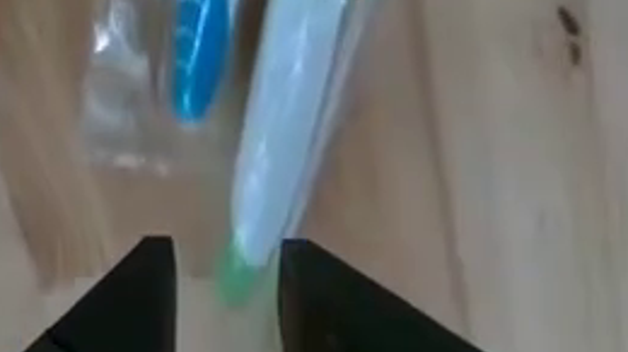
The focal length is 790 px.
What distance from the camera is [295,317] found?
0.307ft

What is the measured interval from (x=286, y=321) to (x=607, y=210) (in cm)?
7.8

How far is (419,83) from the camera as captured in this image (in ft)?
0.46

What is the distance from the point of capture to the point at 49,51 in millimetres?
130

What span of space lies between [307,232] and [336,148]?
0.02m

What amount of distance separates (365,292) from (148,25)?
0.218 feet

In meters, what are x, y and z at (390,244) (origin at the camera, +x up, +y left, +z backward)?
(-0.013, -0.013, -0.152)

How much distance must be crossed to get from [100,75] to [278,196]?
0.124 ft

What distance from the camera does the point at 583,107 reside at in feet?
0.48

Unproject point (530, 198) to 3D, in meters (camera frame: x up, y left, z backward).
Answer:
(-0.004, -0.037, -0.151)

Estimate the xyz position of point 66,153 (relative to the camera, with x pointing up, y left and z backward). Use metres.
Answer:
(0.004, 0.045, -0.137)

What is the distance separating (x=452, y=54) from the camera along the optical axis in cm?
13.9

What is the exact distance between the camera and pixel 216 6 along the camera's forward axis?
0.13 metres

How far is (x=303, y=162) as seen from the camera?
13.9cm

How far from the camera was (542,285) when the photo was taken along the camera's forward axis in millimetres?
158

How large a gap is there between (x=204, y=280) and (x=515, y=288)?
5.8cm

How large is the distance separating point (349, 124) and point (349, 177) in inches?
0.40

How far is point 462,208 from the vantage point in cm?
15.0
